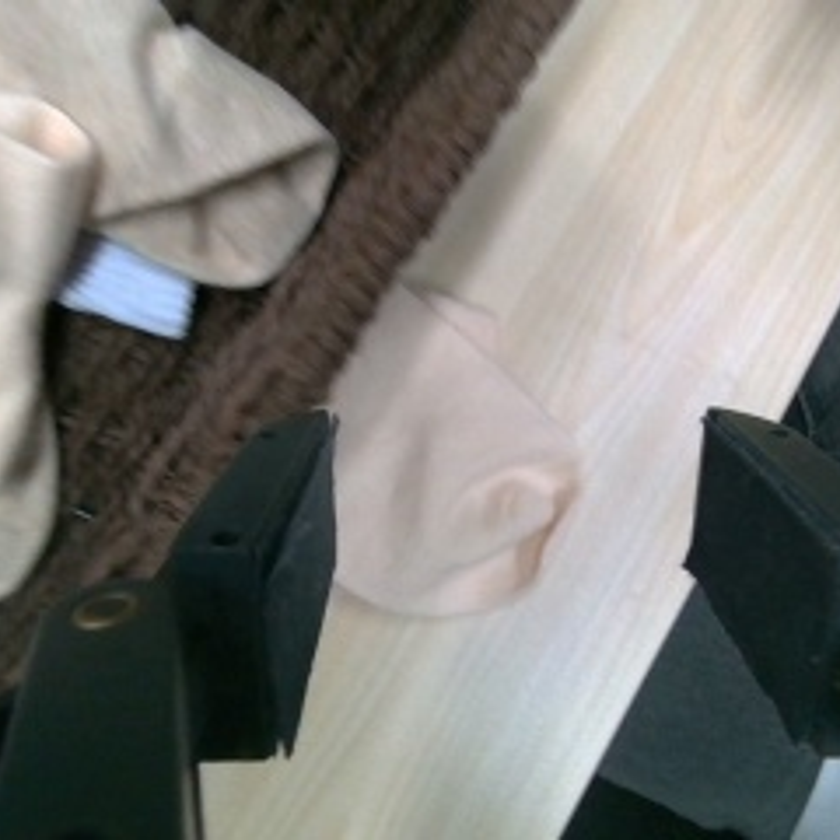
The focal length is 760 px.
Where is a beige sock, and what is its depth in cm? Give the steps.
Location: (456, 460)
Opposite edges: (452, 301), (458, 609)
Size in the image = sqrt((458 - 452)^2 + (609 - 301)^2) = 308 px
Actual size ≈ 9.7 cm
Distance from the camera = focal length * actual size / size in the image = 760 * 9.7 / 308 = 23.9 cm
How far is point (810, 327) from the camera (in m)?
0.281
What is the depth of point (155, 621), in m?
0.066
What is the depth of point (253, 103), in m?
0.189
